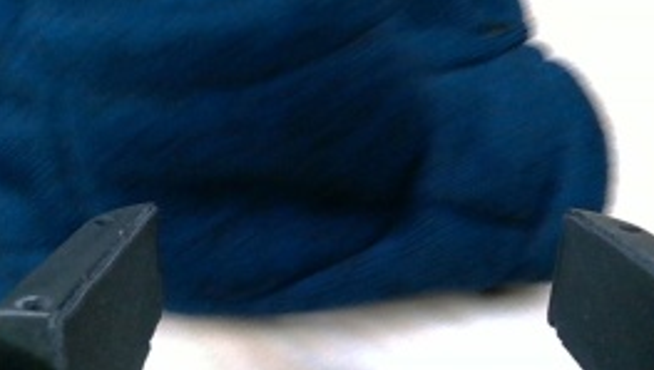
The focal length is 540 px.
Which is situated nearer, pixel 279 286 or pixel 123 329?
pixel 123 329

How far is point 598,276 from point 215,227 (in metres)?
0.094

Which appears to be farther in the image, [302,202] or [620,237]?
[302,202]

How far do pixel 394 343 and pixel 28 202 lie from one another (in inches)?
4.57

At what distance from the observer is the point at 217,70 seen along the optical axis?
12.8cm

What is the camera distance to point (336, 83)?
13.8 cm

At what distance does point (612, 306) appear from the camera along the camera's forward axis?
0.082m

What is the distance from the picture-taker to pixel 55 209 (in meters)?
0.152

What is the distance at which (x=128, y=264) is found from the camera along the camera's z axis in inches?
3.21

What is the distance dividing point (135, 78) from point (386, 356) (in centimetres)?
10.3

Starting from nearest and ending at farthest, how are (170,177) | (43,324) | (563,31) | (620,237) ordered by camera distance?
(43,324) < (620,237) < (170,177) < (563,31)

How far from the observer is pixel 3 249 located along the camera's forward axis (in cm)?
15.4

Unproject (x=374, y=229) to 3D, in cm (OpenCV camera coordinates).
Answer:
(1.3, 1.2, 14.7)

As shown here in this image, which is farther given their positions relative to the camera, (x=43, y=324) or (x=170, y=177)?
(x=170, y=177)

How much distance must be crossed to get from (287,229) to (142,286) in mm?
59

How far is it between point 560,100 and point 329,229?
73 millimetres

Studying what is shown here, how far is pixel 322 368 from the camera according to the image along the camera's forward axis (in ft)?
0.505

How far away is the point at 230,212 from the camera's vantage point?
144mm

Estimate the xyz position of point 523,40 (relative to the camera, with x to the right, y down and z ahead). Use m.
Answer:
(0.060, -0.044, 0.170)

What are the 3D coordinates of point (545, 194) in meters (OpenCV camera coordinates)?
(0.055, 0.003, 0.138)

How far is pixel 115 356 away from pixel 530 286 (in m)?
0.130

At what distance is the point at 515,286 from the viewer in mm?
168

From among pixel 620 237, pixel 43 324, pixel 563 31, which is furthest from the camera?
pixel 563 31
